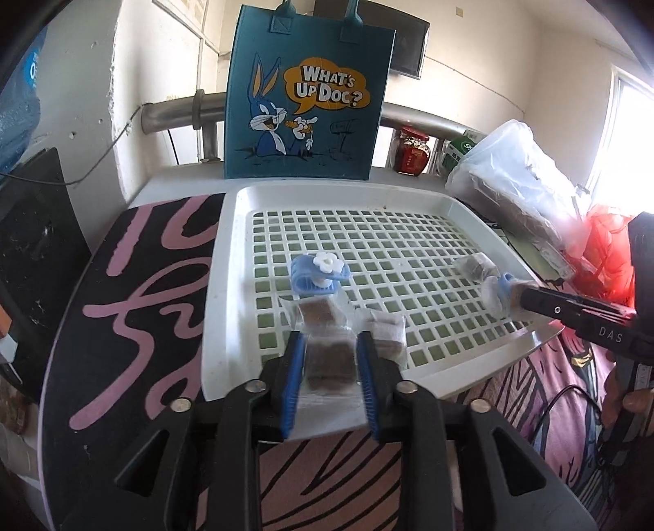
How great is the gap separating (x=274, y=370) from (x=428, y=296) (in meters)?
0.15

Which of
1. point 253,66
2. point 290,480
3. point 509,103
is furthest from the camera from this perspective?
point 509,103

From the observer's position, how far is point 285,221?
0.835 ft

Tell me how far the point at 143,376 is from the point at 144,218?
0.21 m

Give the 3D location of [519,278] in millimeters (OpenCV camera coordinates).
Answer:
(218, 5, 226)

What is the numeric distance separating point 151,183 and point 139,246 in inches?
8.06

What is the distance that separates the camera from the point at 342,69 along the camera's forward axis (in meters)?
0.30

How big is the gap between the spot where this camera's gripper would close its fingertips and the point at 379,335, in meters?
0.03

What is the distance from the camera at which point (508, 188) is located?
0.37m

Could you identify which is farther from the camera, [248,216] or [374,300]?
[248,216]

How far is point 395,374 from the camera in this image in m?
0.09

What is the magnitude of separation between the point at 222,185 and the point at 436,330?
33.8 centimetres

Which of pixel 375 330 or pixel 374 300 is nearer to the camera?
pixel 375 330

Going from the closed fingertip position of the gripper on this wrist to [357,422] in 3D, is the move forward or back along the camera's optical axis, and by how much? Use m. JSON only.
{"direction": "back", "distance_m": 0.034}

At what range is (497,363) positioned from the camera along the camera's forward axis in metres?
0.12

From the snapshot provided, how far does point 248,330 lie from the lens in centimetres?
15.1

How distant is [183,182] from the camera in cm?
33.3

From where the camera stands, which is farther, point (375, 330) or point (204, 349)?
point (375, 330)

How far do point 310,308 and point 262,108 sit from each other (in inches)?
13.12

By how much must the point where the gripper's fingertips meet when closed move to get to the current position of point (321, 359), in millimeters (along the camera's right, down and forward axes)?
(-3, 7, -11)

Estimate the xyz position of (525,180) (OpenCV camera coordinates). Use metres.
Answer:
(0.361, -0.172, 0.331)

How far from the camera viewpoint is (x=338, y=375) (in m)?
0.12

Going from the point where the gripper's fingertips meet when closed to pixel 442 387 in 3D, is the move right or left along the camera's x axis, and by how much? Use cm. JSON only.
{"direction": "right", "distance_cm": 6.0}

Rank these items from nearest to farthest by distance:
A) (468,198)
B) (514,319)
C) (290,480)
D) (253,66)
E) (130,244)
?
(290,480) < (514,319) < (130,244) < (253,66) < (468,198)

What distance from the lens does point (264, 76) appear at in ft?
0.92

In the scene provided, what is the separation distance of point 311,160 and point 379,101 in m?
0.16

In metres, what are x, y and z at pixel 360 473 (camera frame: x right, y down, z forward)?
(0.018, 0.109, 0.105)
